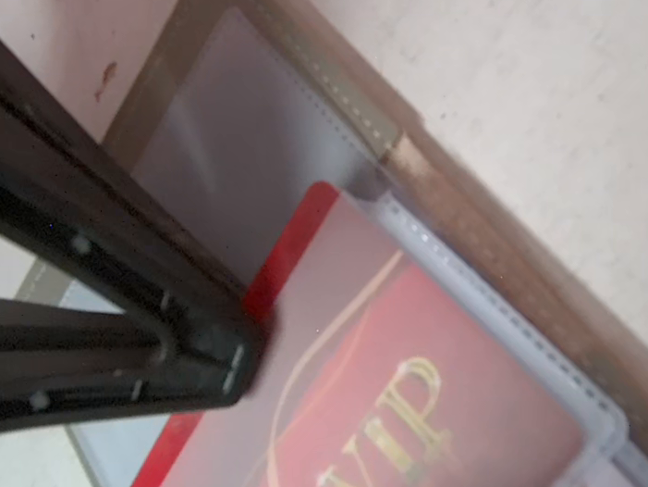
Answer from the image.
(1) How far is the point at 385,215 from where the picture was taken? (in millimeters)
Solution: I'd say 96 millimeters.
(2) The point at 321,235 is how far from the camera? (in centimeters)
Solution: I'd say 10.2 centimeters.
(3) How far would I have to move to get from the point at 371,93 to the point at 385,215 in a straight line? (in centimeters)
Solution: About 2.3 centimeters, straight-line.
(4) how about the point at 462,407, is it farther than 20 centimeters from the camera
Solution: No
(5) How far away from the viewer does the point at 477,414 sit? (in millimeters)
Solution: Somewhere near 85 millimeters.
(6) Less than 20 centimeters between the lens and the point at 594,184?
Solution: Yes
